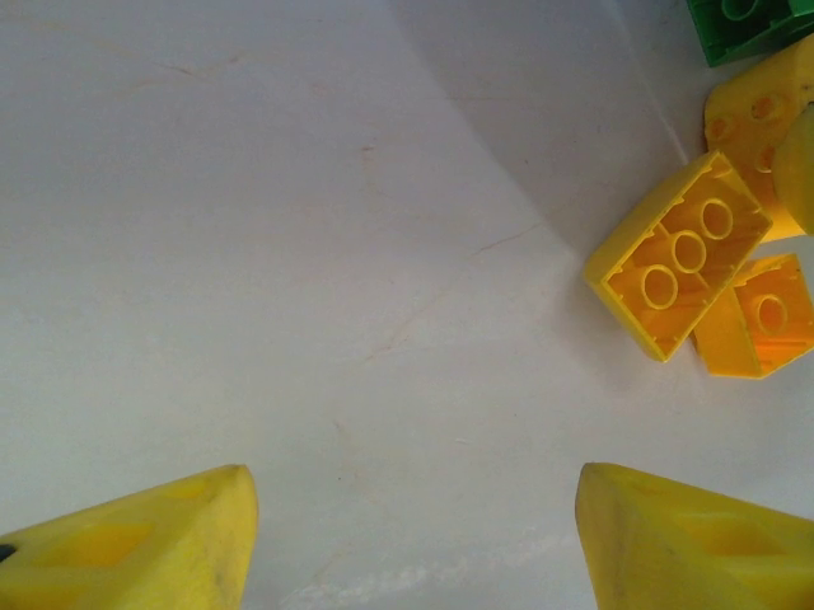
(1) In photo terms, if a rope tied to the smaller yellow brick at x=763, y=319 is pulled rightwards, does the smaller yellow brick at x=763, y=319 move toward the centre or away from the centre?
Solution: away from the centre
(2) Is the horizontal gap from the smaller yellow brick at x=763, y=319 to the left edge bigger than half the image width?
Solution: yes
